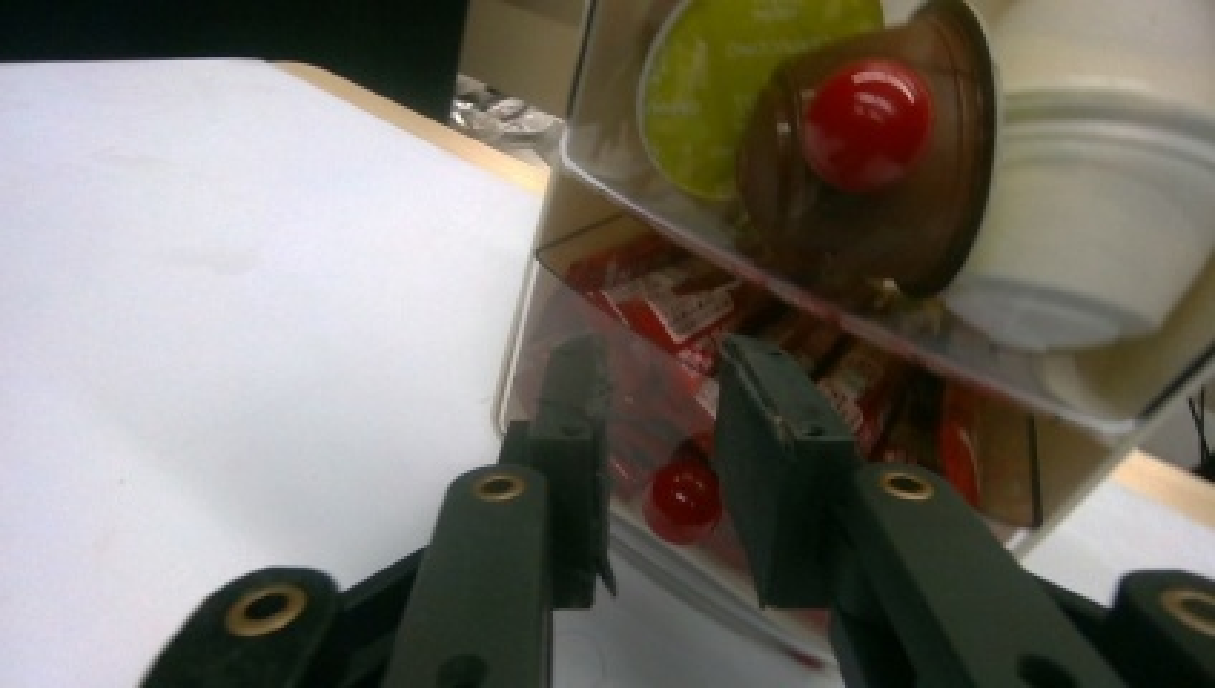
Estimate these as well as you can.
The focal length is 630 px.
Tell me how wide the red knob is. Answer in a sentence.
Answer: In reality, the red knob is 17 mm wide.
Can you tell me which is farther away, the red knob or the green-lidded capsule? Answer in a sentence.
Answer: Between the red knob and the green-lidded capsule, the greater distance from the camera belongs to the green-lidded capsule.
